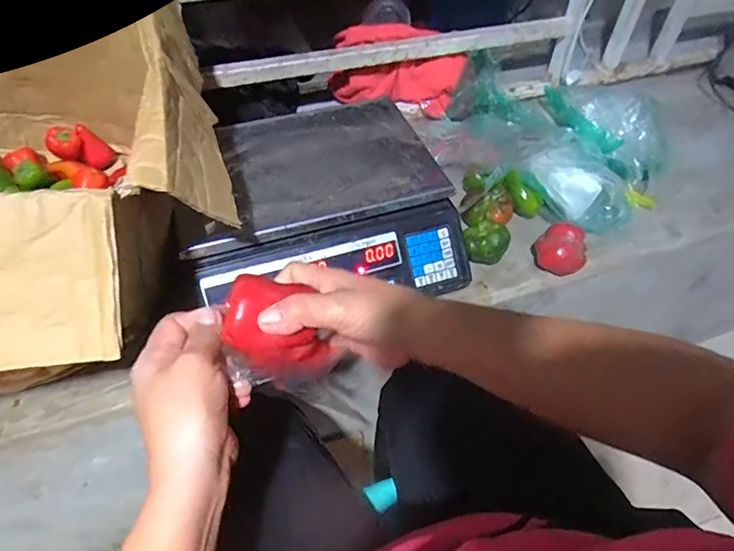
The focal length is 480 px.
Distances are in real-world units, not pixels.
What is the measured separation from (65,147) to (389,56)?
489mm

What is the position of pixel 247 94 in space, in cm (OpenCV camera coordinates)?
(-20.8, -31.4, 83.7)

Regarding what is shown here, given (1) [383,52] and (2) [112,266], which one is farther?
(1) [383,52]

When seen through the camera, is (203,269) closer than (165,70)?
No

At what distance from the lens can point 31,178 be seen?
61.7 centimetres

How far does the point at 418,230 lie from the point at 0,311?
42.1 centimetres

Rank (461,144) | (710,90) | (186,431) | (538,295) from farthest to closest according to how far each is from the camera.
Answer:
1. (710,90)
2. (461,144)
3. (538,295)
4. (186,431)

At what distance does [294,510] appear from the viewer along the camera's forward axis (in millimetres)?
403

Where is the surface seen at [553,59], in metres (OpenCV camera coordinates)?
(0.343, -0.398, 0.888)

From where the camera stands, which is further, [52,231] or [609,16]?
[609,16]

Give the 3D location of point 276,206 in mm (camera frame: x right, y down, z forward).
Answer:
(-108, -81, 572)

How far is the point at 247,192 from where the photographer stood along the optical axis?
0.58 m

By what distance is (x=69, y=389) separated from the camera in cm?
54.4

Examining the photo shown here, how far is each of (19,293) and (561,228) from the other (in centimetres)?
58.4

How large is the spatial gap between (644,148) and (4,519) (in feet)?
3.33

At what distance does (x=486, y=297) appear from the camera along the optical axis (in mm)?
632

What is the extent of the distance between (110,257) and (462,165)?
55.6cm

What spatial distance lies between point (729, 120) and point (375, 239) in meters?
0.78

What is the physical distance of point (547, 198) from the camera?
0.69 m

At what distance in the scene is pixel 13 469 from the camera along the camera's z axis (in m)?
0.52

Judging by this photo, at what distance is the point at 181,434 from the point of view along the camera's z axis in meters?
0.28

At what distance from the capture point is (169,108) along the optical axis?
1.307 feet

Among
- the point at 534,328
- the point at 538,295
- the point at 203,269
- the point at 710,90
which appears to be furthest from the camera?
the point at 710,90
